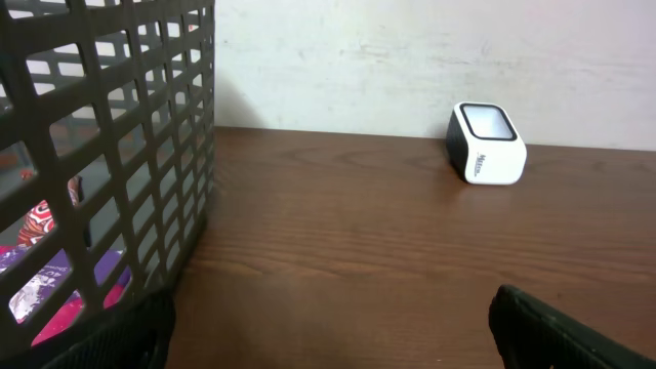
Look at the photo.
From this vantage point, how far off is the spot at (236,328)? About 270 mm.
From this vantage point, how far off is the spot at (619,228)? About 421 mm.
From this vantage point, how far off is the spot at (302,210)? About 410 mm.
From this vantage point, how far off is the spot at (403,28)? About 526 mm.
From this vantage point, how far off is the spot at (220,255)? About 337 mm.
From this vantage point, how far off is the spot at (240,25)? About 520 mm.
